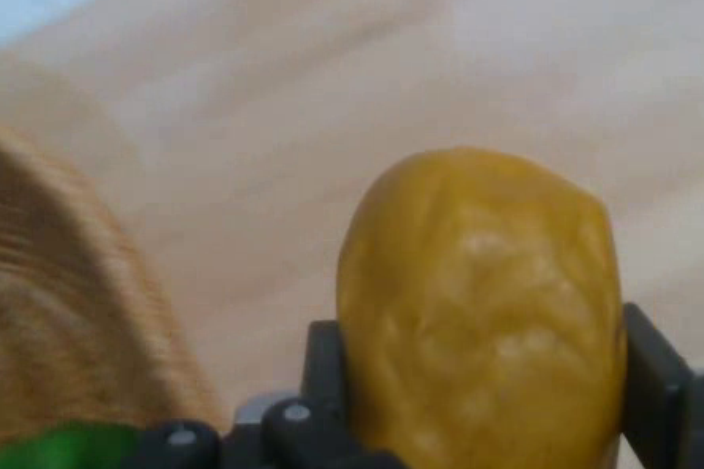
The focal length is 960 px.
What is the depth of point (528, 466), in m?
0.15
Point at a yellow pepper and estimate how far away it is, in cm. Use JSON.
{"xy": [479, 305], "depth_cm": 16.0}
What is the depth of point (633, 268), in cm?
30.7
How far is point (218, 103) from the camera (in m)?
0.36
